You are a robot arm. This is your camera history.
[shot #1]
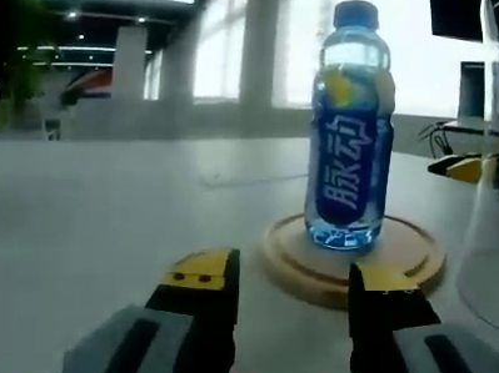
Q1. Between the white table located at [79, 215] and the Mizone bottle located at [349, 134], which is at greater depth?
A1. the white table

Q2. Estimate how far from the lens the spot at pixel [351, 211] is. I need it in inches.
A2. 7.7 inches

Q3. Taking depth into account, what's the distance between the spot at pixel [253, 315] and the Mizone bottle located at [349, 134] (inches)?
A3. 5.7 inches

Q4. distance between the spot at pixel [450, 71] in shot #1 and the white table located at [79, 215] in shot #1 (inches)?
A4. 58.2 inches

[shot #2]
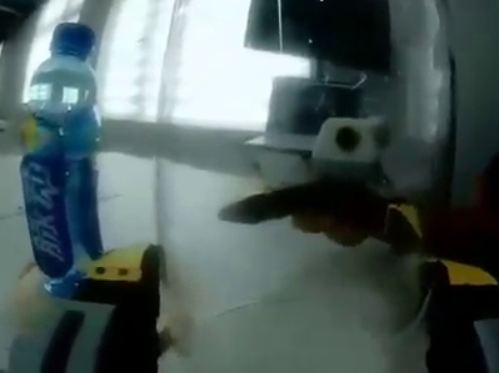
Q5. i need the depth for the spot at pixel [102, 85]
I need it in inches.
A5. 68.3 inches

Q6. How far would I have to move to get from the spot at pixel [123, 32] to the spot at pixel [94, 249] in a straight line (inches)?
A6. 80.3 inches

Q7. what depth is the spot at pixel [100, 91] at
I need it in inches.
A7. 68.9 inches

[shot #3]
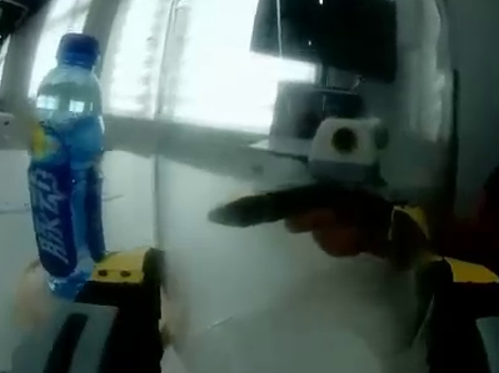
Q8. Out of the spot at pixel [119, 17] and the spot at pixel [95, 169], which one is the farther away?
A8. the spot at pixel [119, 17]

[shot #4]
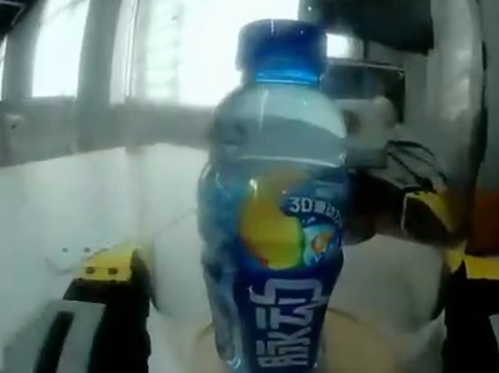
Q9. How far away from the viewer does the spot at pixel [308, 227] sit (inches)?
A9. 3.7 inches

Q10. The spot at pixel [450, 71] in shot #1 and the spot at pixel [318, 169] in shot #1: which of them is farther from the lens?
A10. the spot at pixel [450, 71] in shot #1

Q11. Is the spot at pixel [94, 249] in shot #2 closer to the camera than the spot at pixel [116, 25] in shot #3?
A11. yep

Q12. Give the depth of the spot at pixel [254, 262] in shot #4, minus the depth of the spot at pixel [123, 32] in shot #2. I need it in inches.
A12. -59.2 inches

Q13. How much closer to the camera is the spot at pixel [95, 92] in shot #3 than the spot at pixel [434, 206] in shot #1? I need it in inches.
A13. 6.6 inches

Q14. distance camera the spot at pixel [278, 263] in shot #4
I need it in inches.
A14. 3.8 inches

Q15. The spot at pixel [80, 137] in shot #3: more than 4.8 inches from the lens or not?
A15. yep

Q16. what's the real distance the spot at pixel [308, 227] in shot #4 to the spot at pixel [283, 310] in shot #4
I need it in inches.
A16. 1.6 inches

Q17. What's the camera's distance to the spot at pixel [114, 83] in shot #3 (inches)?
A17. 68.4 inches

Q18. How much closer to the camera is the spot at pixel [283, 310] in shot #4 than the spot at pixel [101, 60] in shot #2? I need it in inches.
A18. 63.4 inches

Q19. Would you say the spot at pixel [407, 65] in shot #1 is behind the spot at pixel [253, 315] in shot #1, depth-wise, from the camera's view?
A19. yep

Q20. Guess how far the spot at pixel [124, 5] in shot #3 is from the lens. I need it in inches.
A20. 64.2 inches

